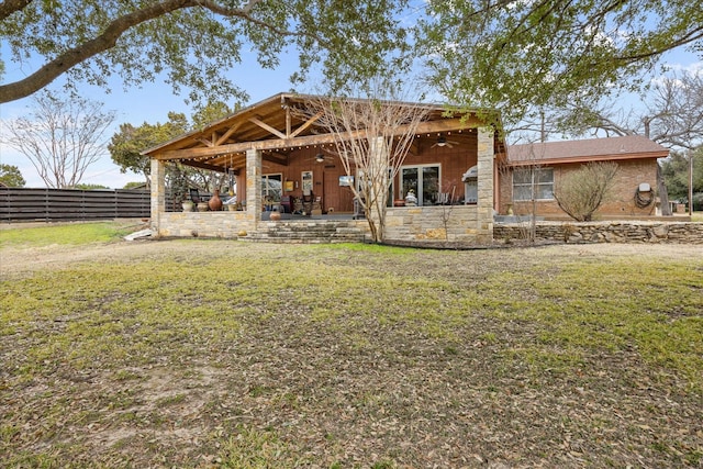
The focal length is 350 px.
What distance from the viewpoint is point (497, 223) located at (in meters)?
9.86

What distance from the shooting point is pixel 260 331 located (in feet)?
10.1

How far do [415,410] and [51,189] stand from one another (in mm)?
19791

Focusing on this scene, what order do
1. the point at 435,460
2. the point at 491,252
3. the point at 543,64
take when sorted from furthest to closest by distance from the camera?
the point at 491,252
the point at 543,64
the point at 435,460

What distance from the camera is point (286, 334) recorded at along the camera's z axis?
118 inches

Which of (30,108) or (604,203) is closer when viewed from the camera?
(604,203)

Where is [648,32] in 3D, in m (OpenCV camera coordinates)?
(3.69, -2.51, 4.33)

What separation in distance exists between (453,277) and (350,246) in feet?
12.8

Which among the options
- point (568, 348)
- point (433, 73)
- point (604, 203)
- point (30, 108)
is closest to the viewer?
point (568, 348)

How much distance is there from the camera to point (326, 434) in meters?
1.70

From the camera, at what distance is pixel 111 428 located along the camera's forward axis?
5.67 feet

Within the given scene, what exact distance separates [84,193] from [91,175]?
8768 millimetres

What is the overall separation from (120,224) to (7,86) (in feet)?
44.7

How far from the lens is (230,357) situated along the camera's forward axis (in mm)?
2553

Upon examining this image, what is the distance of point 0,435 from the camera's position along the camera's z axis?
168 centimetres

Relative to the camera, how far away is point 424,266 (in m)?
6.06

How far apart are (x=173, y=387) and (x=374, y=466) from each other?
136 cm

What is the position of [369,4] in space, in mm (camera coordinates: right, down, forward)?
(267, -3377, 5125)

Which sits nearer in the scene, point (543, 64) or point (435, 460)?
point (435, 460)

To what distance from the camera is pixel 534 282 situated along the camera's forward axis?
4.57 m

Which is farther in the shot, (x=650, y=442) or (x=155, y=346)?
(x=155, y=346)

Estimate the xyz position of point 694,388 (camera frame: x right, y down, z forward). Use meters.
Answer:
(2.00, 0.89, 2.03)

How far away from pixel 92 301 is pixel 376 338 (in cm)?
334
